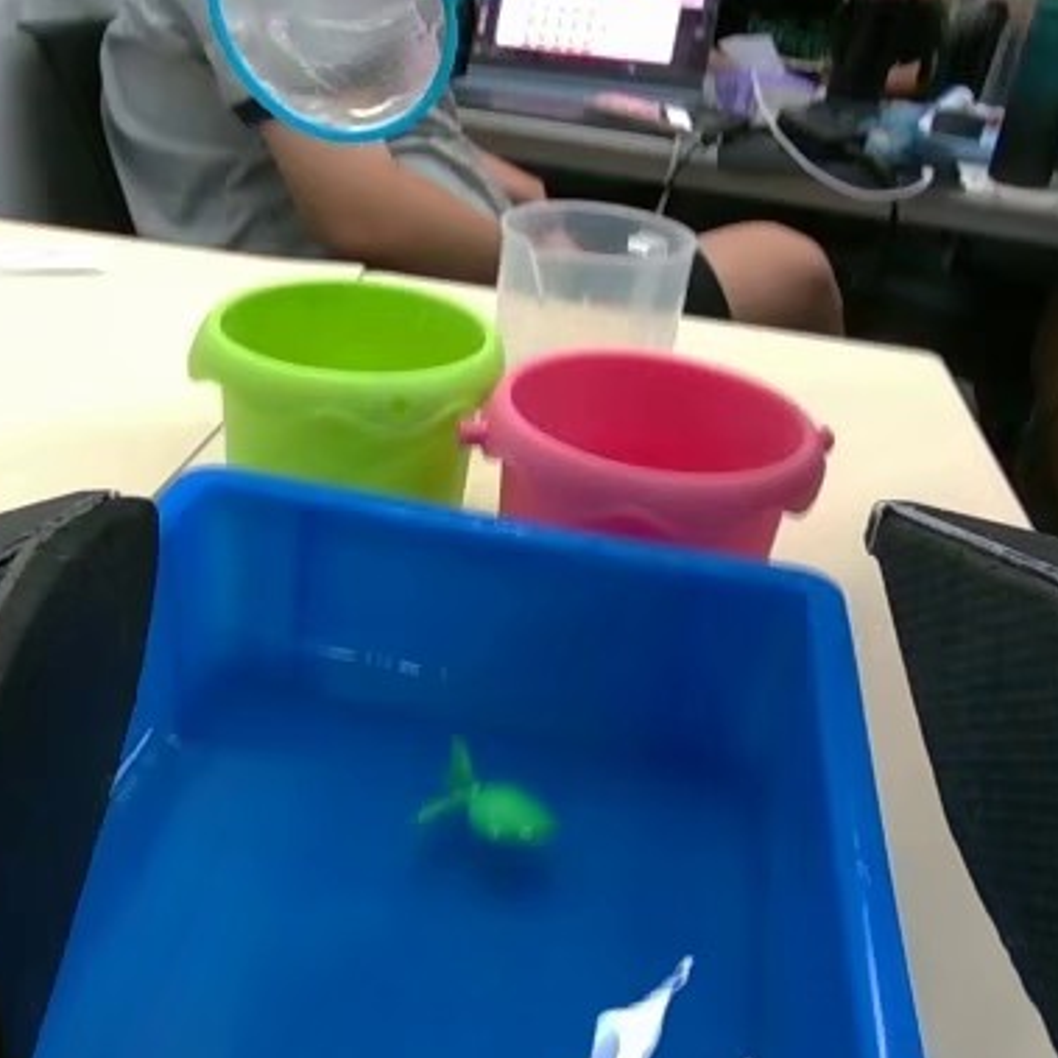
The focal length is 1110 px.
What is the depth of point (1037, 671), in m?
0.07
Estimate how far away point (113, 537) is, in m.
0.08
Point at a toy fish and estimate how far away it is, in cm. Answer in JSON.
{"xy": [503, 813], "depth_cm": 29.7}
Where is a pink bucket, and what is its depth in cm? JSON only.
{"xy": [601, 473], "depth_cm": 33.2}
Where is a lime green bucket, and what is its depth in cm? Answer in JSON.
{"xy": [347, 381], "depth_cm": 36.6}
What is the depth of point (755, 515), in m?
0.34
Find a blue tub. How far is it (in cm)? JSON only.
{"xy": [300, 961], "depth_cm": 25.6}
